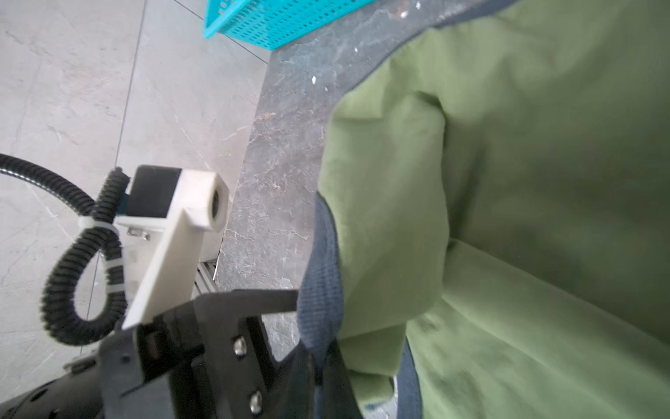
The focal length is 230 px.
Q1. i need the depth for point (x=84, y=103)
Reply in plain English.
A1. About 13.7 inches from the camera.

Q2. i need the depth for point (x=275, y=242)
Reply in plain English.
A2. About 13.5 inches from the camera.

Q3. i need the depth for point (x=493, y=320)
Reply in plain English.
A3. About 5.0 inches from the camera.

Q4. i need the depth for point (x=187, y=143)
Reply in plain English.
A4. About 17.7 inches from the camera.

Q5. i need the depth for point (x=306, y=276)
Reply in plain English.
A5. About 3.8 inches from the camera.

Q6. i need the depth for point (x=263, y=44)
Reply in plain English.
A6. About 15.1 inches from the camera.

